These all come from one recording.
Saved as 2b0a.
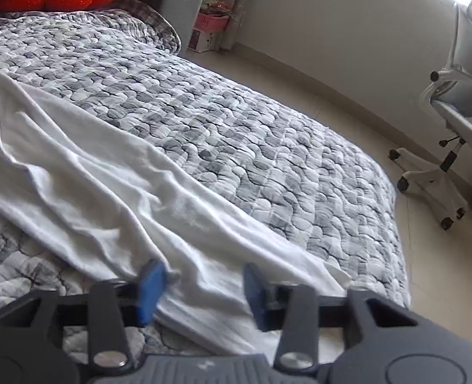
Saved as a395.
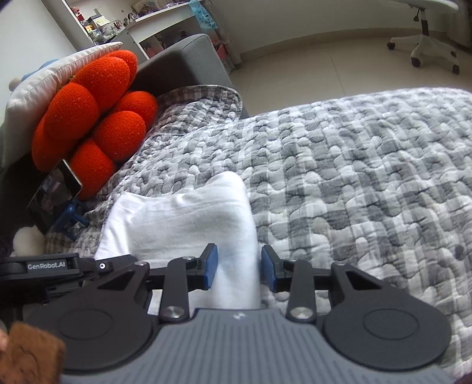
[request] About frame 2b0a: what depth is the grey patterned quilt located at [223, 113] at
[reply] 0.334 meters.
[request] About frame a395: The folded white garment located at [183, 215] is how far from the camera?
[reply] 0.199 meters.
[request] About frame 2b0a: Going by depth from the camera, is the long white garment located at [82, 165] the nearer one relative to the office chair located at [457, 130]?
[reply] Yes.
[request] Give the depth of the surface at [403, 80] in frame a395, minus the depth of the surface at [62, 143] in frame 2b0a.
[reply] 0.615 meters.
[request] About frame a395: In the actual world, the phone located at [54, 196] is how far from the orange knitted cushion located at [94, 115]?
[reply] 0.191 meters.
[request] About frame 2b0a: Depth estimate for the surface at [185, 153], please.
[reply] 0.252 meters.
